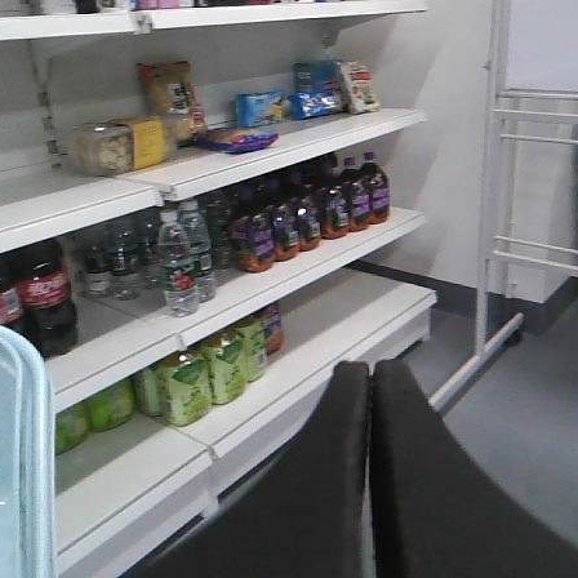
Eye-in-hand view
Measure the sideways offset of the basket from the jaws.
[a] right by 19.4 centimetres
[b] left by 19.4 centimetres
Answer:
b
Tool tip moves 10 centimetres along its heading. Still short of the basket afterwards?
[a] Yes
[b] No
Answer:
a
